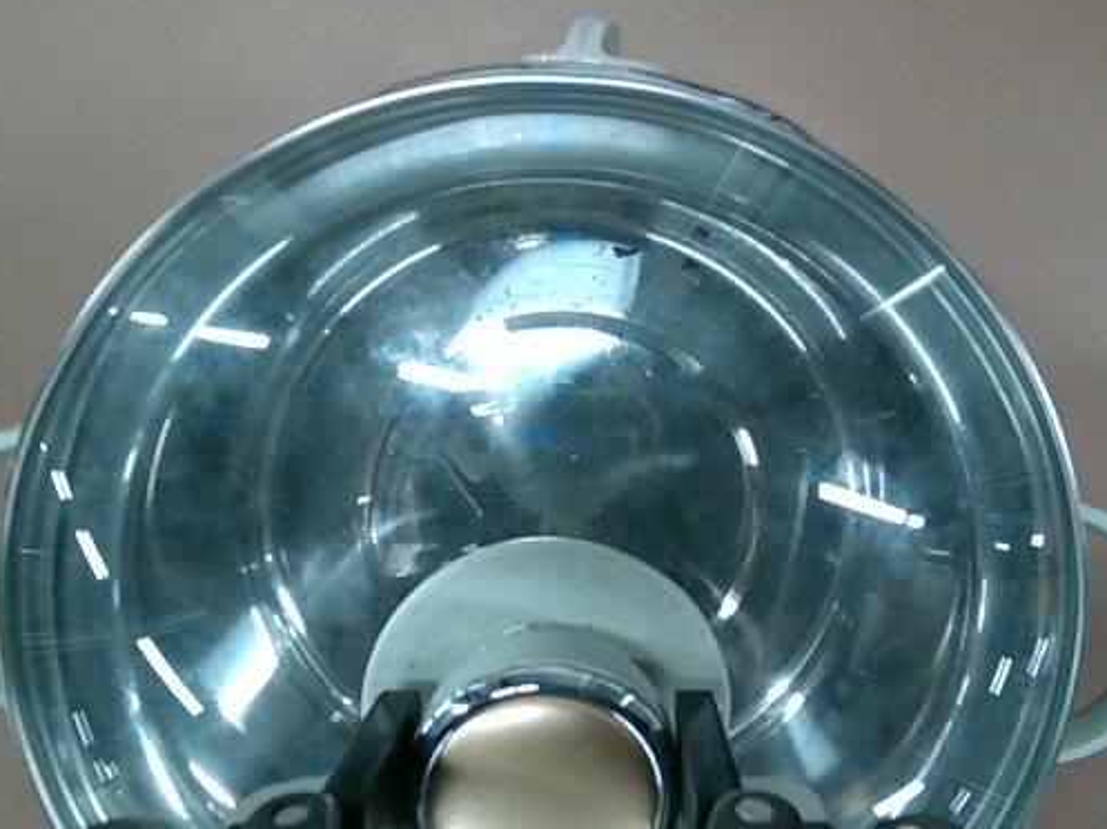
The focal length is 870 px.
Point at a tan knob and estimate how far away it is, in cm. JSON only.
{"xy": [540, 792], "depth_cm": 13.7}
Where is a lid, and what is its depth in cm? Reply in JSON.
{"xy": [555, 295], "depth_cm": 19.0}
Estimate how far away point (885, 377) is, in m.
0.187
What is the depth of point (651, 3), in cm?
29.5
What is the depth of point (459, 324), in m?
0.191
